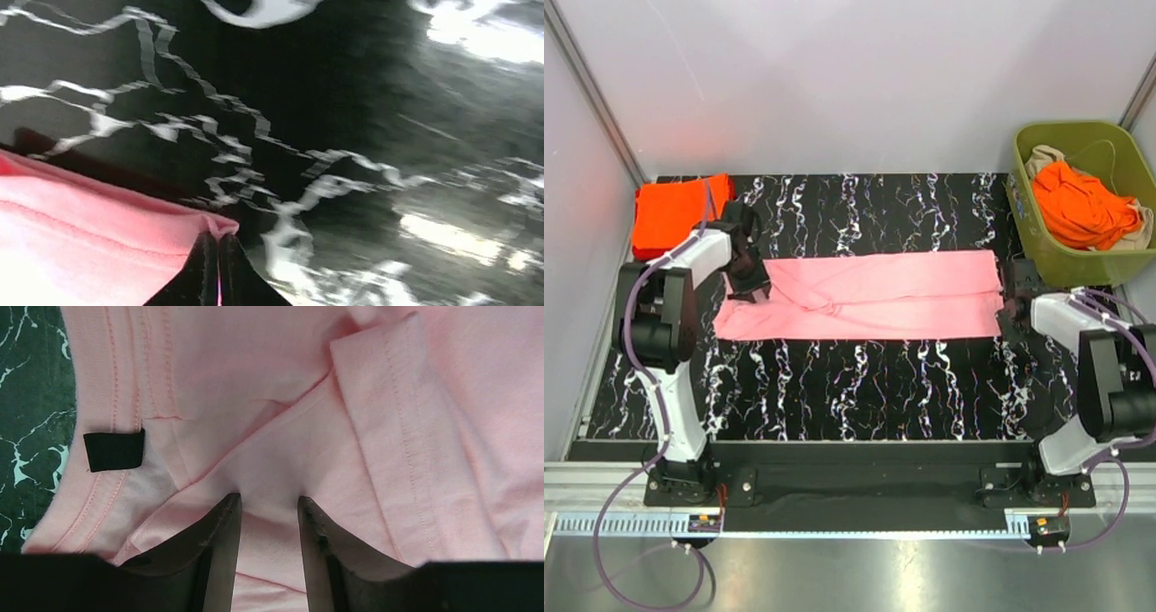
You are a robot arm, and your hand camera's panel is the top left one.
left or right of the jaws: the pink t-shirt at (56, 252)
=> left
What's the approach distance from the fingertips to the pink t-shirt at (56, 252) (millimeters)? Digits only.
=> 8
